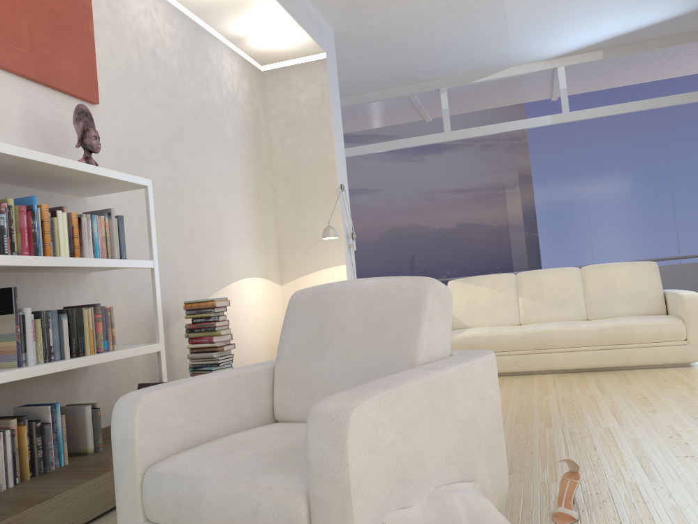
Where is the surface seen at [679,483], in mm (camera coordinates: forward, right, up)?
(2291, 1223, -817)

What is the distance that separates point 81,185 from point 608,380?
12.3 ft

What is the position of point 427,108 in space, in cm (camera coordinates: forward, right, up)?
(946, 121, 235)

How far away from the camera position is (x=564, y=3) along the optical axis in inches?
252

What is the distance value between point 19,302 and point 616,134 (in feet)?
23.5

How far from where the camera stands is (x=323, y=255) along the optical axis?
244 inches

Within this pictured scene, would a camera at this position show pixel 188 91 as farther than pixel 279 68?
No

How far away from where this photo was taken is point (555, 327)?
199 inches

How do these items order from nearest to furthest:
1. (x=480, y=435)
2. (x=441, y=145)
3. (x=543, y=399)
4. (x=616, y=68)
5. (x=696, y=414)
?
(x=480, y=435) → (x=696, y=414) → (x=543, y=399) → (x=616, y=68) → (x=441, y=145)

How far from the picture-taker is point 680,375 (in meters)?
4.44

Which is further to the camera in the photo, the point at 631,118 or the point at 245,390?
the point at 631,118

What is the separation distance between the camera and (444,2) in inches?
242

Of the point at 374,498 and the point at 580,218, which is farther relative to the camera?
the point at 580,218

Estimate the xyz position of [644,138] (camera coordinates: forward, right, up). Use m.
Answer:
(7.76, 3.71, 1.54)

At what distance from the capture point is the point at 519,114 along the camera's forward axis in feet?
51.7

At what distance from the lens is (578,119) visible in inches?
314

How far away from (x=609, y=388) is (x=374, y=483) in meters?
3.30

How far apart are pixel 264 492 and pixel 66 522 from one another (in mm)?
1272

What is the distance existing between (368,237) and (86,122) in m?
10.1

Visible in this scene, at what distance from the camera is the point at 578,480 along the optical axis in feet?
7.14

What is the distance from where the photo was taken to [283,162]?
20.8 feet

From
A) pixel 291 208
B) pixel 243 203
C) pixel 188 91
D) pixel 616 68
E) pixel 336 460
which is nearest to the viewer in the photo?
pixel 336 460

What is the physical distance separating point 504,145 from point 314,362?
676cm
